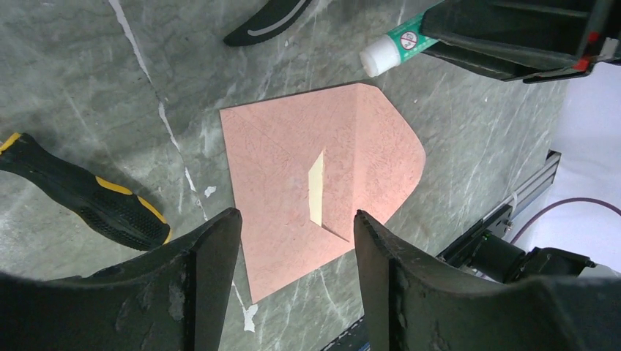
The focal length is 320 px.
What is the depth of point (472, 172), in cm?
42.3
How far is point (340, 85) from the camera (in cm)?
23.6
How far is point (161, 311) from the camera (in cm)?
6.9
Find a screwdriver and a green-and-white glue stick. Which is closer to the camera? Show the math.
Screwdriver: at (117, 213), depth ≈ 15.4 cm
Green-and-white glue stick: at (402, 43), depth ≈ 17.5 cm
Comparison: 15.4 < 17.5
Closer to the camera: screwdriver
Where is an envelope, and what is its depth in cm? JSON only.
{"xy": [326, 153], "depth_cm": 25.0}
